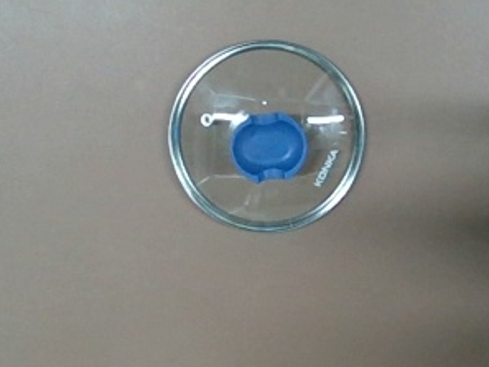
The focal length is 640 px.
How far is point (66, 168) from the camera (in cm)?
58.1
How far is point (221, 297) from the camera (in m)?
0.60
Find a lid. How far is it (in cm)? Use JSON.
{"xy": [265, 129], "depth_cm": 51.9}
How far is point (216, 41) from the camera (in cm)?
55.6
